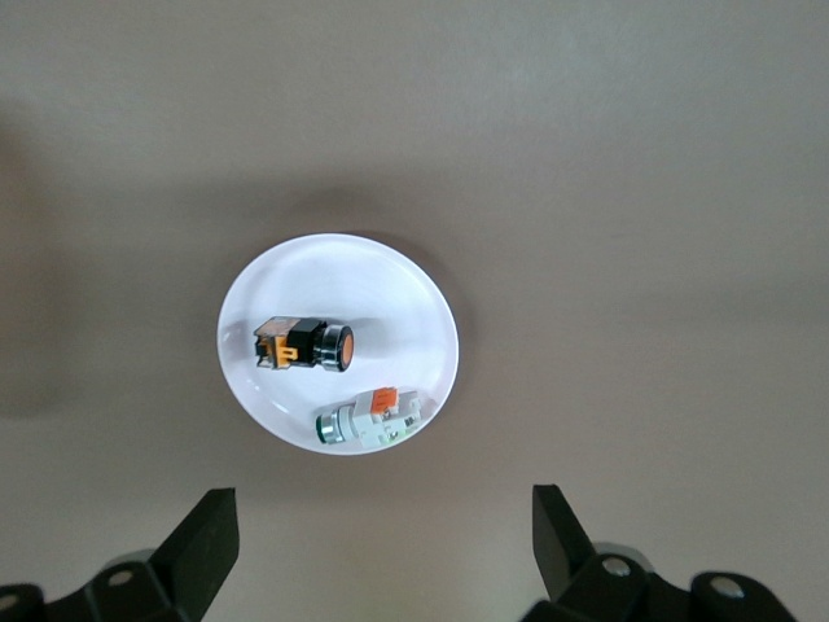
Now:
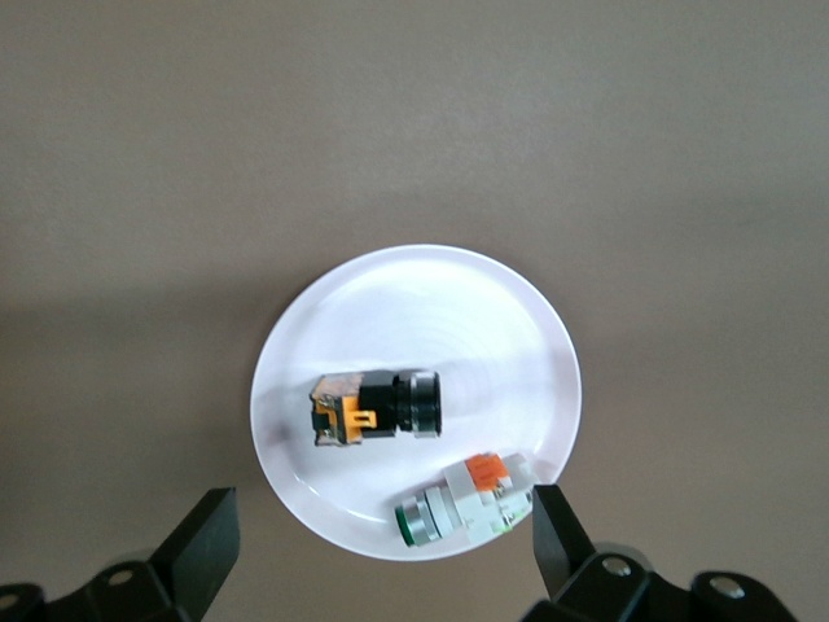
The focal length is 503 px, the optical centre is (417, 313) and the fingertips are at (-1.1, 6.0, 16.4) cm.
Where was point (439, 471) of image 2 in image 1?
[355, 395]
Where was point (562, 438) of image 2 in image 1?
[445, 385]
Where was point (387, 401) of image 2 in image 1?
[305, 343]
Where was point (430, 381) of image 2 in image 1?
[338, 332]
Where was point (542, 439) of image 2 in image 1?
[433, 383]
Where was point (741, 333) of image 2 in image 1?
[603, 324]
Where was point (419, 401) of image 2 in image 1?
[327, 345]
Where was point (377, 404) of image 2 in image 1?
[298, 344]
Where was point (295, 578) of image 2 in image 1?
[250, 453]
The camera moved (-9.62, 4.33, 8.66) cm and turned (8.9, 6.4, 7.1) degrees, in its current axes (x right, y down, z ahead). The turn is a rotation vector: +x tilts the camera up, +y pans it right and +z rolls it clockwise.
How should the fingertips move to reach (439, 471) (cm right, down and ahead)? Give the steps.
In image 1: (355, 395)
Lens distortion: small
Without the rotation = (355, 395) rotated by (-8.9, -6.4, -7.1) degrees = (310, 492)
Parallax in x = 310 - 439 = -129 px
Pixels from centre = 310 - 417 = -107 px
Depth = (focal length * move right - pixels from centre * move ahead) / parallax = (503 * (-9.62) - (-107) * 8.66) / (-129) = (-4838.86 - (-926.62)) / (-129) = -3912.24 / (-129) = 30.3 cm
Right of the camera = (x - centre x) * depth / focal length = (439 - 417) * 30.3 / 503 = 1.3 cm
Down from the camera = (y - centre y) * depth / focal length = (471 - 313) * 30.3 / 503 = 9.5 cm
From the fingertips = (right, down, depth) - fingertips = (1.3, 9.5, 30.3) - (-1.1, 6.0, 16.4) = (2.4, 3.5, 13.9) cm
Between the fingers? no
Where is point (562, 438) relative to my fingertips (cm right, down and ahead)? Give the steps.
In image 1: (445, 385)
Lens distortion: small
Without the rotation = (445, 385) rotated by (-8.9, -6.4, -7.1) degrees = (403, 466)
Parallax in x = 403 - 562 = -159 px
Pixels from centre = 403 - 417 = -14 px
Depth = (focal length * move right - pixels from centre * move ahead) / parallax = (503 * (-9.62) - (-14) * 8.66) / (-159) = (-4838.86 - (-121.24)) / (-159) = -4717.62 / (-159) = 29.7 cm
Right of the camera = (x - centre x) * depth / focal length = (562 - 417) * 29.7 / 503 = 8.6 cm
Down from the camera = (y - centre y) * depth / focal length = (438 - 313) * 29.7 / 503 = 7.4 cm
From the fingertips = (right, down, depth) - fingertips = (8.6, 7.4, 29.7) - (-1.1, 6.0, 16.4) = (9.7, 1.4, 13.3) cm
Between the fingers? no
